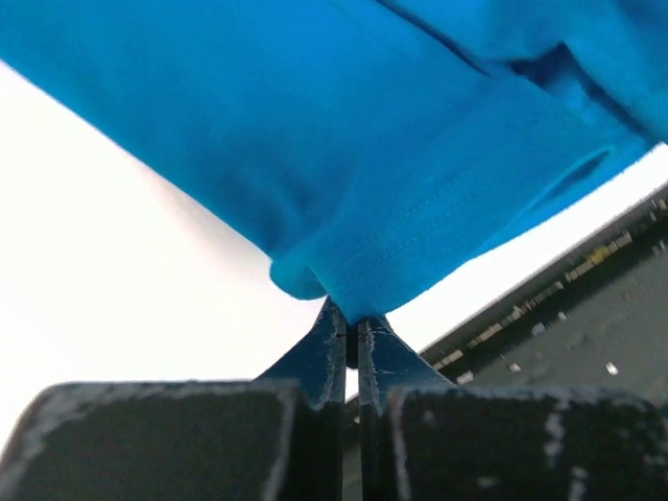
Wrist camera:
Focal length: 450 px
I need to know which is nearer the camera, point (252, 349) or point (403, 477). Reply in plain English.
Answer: Between point (252, 349) and point (403, 477), the one closer to the camera is point (403, 477).
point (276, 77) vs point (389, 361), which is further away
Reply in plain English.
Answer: Between point (276, 77) and point (389, 361), the object deeper in the scene is point (276, 77).
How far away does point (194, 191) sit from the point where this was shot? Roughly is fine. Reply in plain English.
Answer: The camera depth at point (194, 191) is 8 in.
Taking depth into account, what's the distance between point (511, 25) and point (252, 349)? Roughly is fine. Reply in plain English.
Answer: The distance of point (511, 25) from point (252, 349) is about 7 in.
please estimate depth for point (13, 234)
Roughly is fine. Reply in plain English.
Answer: From the lens, point (13, 234) is about 9 in away.
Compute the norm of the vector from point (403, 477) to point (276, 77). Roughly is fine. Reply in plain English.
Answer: Point (403, 477) and point (276, 77) are 7 in apart.
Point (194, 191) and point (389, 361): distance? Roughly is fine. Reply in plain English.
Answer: Taking depth into account, point (194, 191) and point (389, 361) are 5 in apart.
